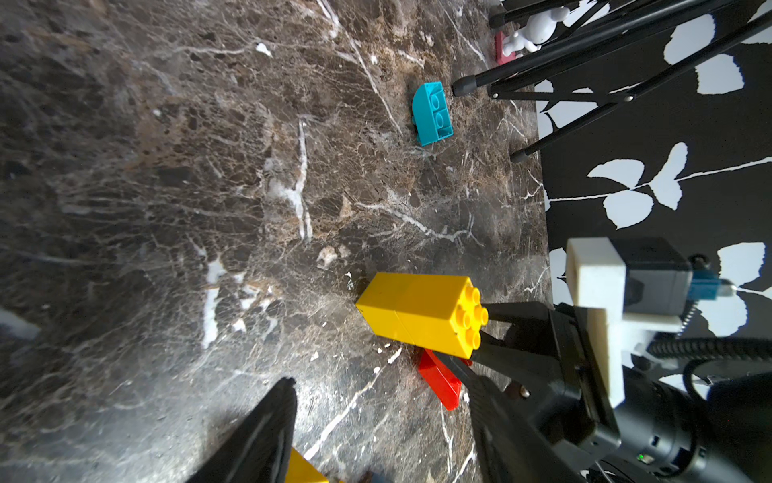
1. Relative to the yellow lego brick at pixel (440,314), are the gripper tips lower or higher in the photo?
lower
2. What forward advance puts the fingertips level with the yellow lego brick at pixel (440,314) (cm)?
5.2
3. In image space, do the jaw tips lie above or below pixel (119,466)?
above
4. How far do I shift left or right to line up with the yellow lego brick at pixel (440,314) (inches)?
1.3 to the right
